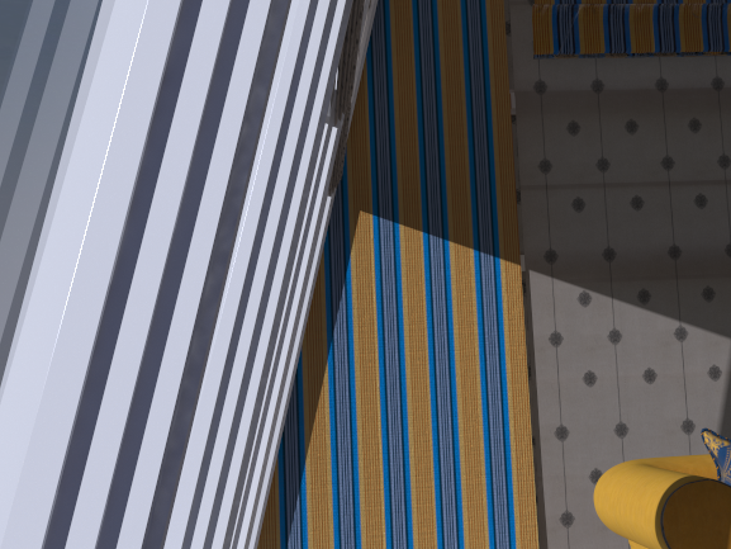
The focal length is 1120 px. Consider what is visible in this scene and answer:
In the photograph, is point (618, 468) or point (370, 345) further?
point (370, 345)

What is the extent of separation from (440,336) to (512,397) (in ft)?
1.56

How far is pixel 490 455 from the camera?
221 inches

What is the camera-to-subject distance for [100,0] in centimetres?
2144

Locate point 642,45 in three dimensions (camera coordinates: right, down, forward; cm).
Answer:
(147, -121, 586)

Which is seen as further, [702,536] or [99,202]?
[702,536]

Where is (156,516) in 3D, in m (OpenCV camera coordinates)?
(-0.20, 0.24, 1.12)

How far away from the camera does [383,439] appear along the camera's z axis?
560 centimetres

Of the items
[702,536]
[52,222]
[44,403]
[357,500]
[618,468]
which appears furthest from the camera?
[357,500]

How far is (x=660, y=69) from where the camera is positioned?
19.4ft

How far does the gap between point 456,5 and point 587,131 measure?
95 centimetres

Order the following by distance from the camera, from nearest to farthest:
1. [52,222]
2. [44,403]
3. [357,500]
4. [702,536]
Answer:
[44,403] → [52,222] → [702,536] → [357,500]

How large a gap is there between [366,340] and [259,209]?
121 inches

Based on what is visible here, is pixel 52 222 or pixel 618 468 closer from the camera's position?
pixel 52 222

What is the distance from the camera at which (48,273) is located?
131 inches

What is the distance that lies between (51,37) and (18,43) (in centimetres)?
64

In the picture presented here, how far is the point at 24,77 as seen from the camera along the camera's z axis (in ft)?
70.0

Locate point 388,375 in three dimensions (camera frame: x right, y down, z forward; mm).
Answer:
(116, 506, 5636)

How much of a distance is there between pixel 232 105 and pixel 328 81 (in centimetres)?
162

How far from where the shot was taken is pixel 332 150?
4.22 meters

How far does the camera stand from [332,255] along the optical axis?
18.7 ft

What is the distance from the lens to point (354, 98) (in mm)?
5727

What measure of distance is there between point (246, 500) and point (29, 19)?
63.7 feet
